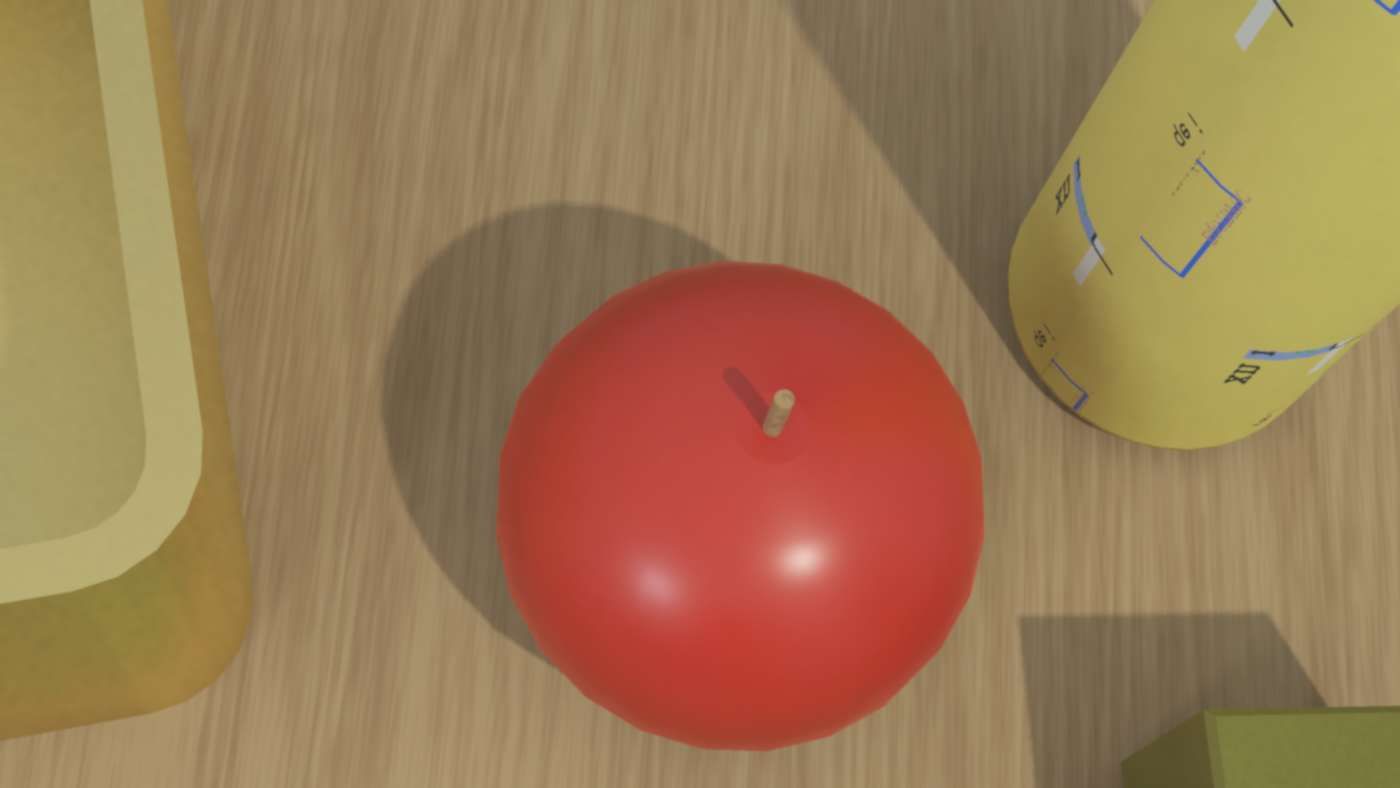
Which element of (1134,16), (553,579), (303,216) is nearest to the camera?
(553,579)

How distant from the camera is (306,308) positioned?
0.324 metres

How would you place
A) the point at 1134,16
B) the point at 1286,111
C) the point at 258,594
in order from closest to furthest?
the point at 1286,111 < the point at 258,594 < the point at 1134,16

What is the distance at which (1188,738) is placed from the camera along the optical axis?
0.924 ft

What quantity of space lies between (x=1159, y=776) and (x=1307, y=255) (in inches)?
3.17

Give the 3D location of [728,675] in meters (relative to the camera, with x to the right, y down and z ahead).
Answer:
(0.004, 0.036, 0.259)

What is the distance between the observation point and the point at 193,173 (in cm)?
33.0

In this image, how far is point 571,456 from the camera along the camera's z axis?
0.862ft

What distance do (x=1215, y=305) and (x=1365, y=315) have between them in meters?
0.021

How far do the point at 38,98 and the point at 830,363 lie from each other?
14.7 cm

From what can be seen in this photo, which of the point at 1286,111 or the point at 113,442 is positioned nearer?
the point at 1286,111

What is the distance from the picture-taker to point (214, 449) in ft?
0.866

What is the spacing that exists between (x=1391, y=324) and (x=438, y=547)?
0.165 metres

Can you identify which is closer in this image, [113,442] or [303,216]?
[113,442]

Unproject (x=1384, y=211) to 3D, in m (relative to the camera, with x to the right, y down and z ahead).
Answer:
(0.083, -0.022, 0.247)

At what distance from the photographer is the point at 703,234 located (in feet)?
1.104

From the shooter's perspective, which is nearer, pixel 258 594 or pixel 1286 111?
pixel 1286 111

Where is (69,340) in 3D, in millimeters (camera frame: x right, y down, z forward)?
(-97, -8, 314)

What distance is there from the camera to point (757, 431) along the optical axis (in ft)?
0.844

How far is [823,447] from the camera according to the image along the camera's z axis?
0.258 m

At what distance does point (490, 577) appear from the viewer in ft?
1.022

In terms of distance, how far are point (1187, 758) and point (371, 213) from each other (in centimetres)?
15.3

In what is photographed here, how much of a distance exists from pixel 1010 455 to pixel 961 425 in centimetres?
5.6
